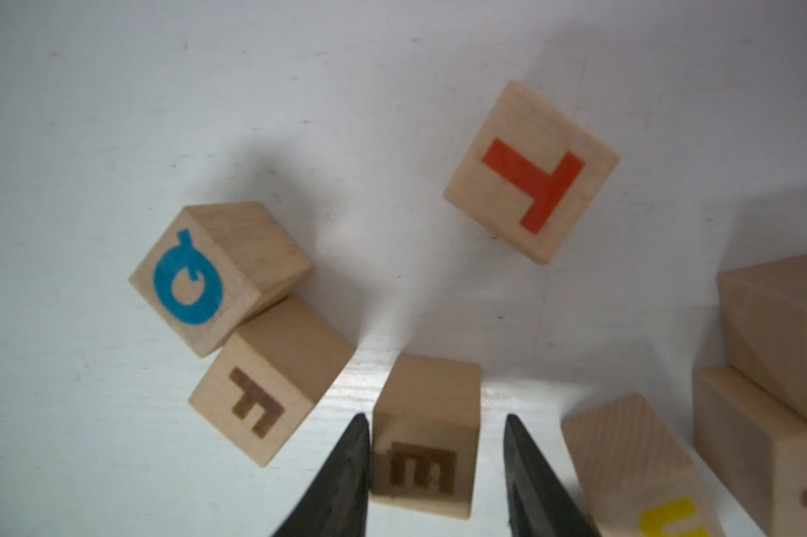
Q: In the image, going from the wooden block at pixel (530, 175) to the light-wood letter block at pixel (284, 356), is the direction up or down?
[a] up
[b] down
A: [b]
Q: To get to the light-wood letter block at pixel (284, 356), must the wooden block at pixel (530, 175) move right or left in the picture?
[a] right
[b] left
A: [b]
